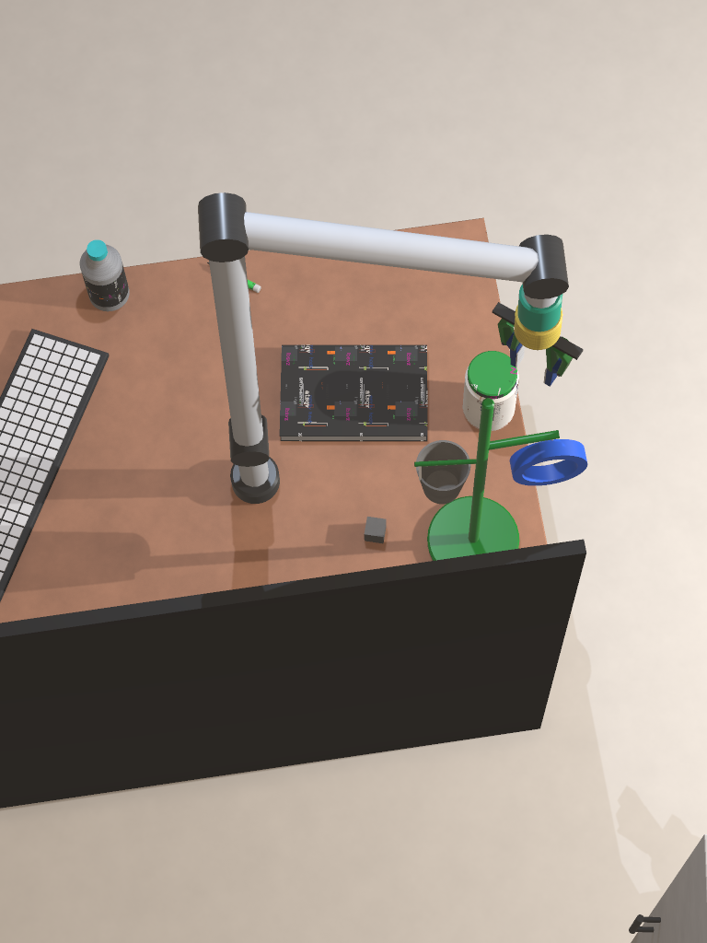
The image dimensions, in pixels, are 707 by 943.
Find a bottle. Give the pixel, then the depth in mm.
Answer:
(104, 276), 3099 mm

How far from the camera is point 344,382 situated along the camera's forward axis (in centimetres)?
312.2

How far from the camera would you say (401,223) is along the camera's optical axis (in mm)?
3953

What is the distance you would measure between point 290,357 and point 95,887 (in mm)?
1012

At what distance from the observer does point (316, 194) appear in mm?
3980

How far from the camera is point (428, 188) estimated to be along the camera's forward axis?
3.981 m

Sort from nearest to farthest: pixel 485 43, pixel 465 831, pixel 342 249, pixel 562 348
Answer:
pixel 342 249, pixel 562 348, pixel 465 831, pixel 485 43

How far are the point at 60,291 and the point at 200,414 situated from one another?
1.030ft

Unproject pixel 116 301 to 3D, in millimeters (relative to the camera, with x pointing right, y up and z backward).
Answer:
(-372, 266, -3175)

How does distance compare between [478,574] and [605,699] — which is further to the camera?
[605,699]

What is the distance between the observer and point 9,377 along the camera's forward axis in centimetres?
314.4

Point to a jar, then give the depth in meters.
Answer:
(492, 384), 2.994 meters

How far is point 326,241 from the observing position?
2.376m

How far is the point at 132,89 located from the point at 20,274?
1.516 feet

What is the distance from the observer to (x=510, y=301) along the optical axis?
388.5cm

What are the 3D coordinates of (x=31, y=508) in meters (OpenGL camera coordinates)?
(-0.485, -0.056, -3.056)

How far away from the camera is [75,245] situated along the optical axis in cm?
394.7

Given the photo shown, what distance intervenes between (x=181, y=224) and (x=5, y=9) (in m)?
0.630
